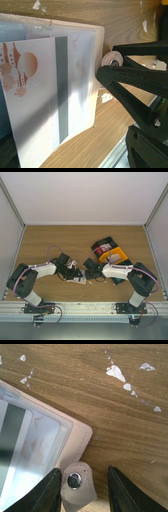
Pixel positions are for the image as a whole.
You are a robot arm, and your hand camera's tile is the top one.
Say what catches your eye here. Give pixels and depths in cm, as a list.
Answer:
- card holder [99,35]: 12.6 cm
- white credit card [33,101]: 8.2 cm

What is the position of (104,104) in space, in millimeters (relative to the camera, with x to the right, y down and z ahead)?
(27, 26, 179)

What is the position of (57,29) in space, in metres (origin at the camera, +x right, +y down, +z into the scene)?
(-0.017, -0.036, 0.089)

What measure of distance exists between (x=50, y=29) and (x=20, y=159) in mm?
84

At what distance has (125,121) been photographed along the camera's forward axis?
0.873ft

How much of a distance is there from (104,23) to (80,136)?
0.404ft

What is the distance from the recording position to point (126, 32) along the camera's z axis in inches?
6.52

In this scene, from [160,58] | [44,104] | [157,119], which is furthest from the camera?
[160,58]

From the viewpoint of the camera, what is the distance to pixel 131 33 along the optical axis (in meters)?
0.176

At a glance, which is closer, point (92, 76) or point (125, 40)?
point (92, 76)

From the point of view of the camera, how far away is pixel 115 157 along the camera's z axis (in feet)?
0.936

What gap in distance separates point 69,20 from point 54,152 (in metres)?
0.118

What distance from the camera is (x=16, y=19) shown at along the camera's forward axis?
7.1 cm

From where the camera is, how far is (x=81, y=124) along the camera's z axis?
0.478 ft

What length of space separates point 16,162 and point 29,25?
0.082 metres

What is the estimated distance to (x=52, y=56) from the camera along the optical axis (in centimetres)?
8.6

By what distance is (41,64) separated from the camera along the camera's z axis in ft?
0.262

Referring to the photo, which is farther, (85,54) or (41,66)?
(85,54)
